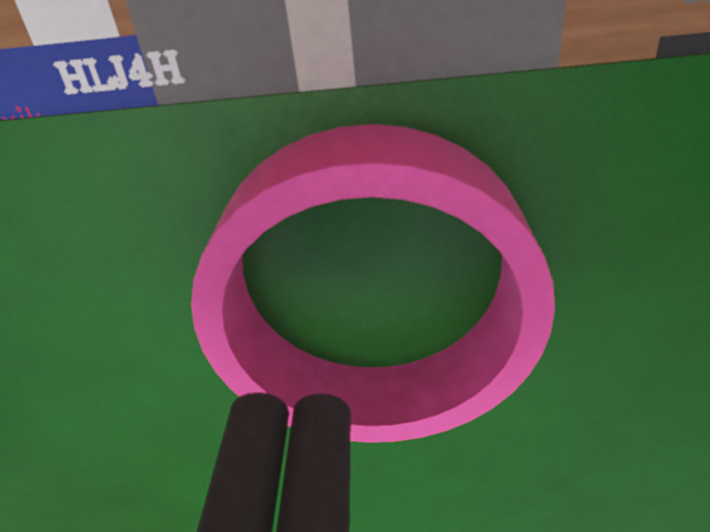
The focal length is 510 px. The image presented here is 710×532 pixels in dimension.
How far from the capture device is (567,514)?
218mm

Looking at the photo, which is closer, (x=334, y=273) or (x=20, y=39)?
(x=20, y=39)

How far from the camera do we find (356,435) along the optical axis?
15.4cm

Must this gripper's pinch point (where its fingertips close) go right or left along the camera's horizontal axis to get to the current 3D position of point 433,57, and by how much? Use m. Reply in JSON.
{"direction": "right", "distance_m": 0.032}

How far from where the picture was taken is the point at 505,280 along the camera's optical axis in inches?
5.61

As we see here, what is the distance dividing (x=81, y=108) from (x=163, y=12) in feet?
0.108

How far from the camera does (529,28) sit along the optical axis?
0.112 m

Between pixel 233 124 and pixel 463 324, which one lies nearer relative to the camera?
pixel 233 124

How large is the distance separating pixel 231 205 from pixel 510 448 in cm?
14.2

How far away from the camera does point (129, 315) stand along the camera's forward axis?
0.527ft

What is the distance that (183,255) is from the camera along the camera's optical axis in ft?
0.483

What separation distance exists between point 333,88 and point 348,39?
1.1cm

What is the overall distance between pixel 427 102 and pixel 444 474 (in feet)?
0.493

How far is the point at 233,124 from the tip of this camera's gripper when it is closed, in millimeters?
70

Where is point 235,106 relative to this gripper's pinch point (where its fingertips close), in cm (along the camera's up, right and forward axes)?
(7.1, -1.4, 0.7)

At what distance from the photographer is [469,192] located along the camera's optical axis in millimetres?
107

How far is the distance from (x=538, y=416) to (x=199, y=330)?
0.407 feet

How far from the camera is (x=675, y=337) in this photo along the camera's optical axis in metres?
0.160

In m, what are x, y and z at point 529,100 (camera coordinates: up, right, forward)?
(0.039, 0.041, 0.119)

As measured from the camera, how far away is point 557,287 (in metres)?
0.150

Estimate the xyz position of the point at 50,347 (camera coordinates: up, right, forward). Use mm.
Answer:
(-27, -102, 170)

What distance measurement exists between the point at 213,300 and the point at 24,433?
5.11 inches

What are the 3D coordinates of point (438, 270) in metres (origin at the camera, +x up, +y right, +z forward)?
(-0.001, 0.024, 0.148)
